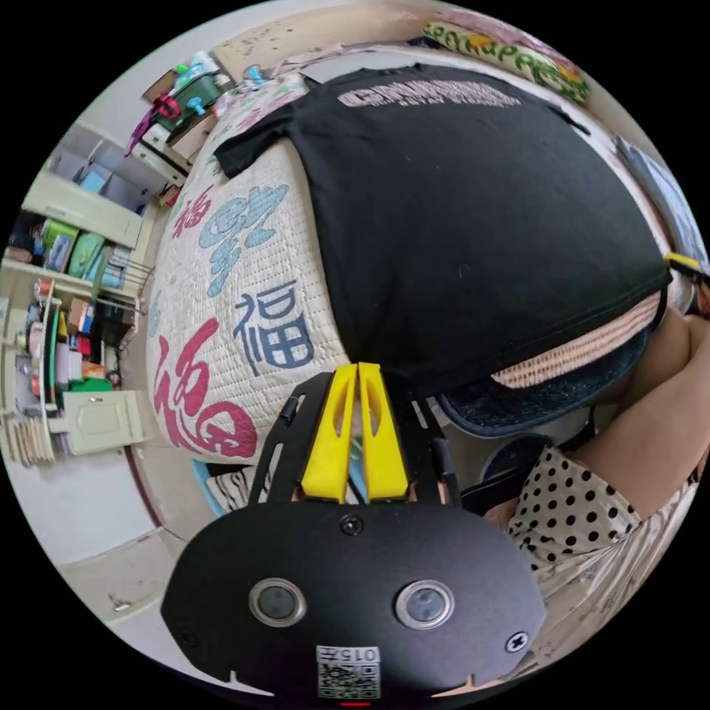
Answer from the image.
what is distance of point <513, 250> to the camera 13.6 cm
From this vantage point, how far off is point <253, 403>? 20.2 cm
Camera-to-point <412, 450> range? 7.2 cm
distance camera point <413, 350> 16.3 cm
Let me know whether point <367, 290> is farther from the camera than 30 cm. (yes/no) no
